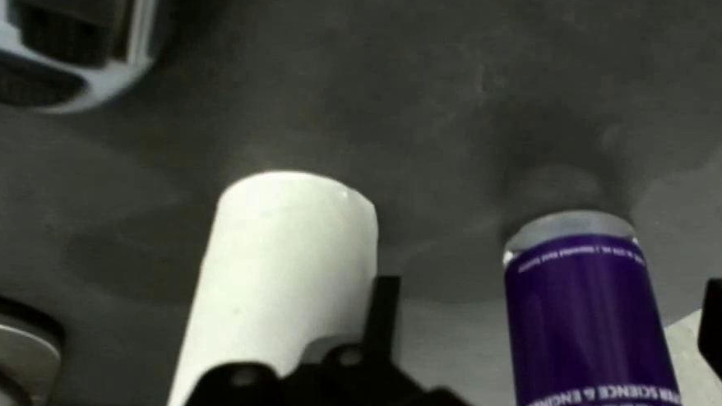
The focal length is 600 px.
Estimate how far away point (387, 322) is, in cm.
13.2
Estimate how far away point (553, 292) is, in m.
0.193
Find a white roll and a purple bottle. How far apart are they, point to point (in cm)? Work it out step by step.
White roll: pixel (278, 271), depth: about 16.3 cm
Purple bottle: pixel (593, 329), depth: about 18.2 cm
Offset across the image: about 9.2 cm
Depth offset = 18.2 - 16.3 = 1.9 cm
Total distance = sqrt(offset across the image^2 + depth offset^2) = sqrt(9.2^2 + 1.9^2) = 9.4 cm
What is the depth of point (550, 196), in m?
0.203
